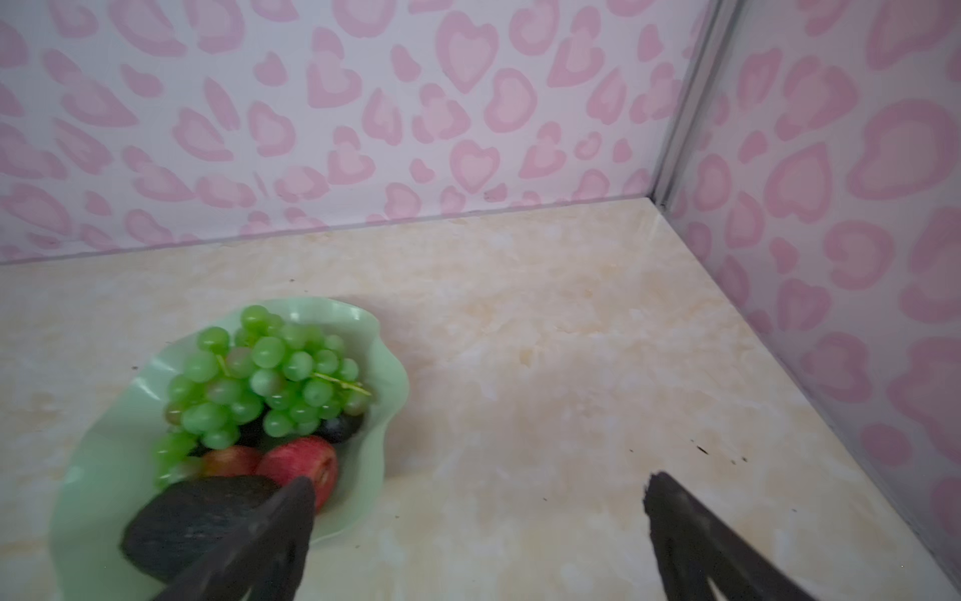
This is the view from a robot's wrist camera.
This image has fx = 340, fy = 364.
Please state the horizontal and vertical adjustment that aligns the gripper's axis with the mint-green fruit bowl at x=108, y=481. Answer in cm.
25.4 cm left, 12.3 cm down

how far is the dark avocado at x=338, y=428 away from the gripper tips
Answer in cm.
Roughly 20.5 cm

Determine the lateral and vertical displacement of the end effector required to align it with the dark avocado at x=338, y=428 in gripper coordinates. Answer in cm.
10.6 cm left, 11.6 cm down

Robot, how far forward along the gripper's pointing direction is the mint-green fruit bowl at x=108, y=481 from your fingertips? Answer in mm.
Roughly 97 mm

